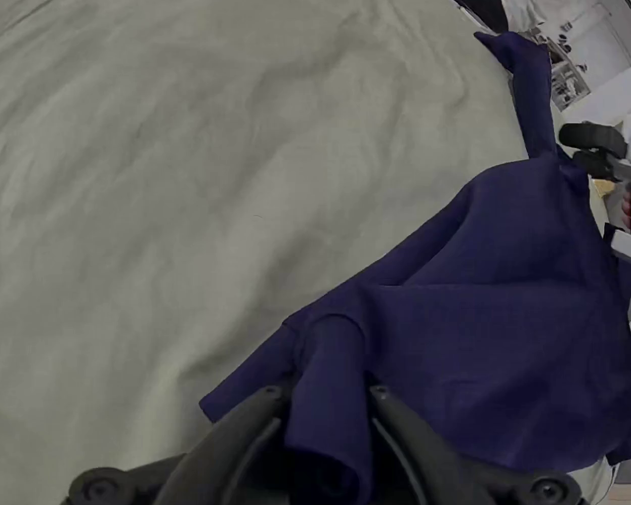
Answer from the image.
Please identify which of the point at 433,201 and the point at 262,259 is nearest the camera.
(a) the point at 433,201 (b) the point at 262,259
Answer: (b)
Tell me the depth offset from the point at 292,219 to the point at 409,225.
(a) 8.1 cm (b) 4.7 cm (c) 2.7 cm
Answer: (c)
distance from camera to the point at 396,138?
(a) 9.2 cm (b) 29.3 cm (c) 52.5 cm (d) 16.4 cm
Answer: (d)
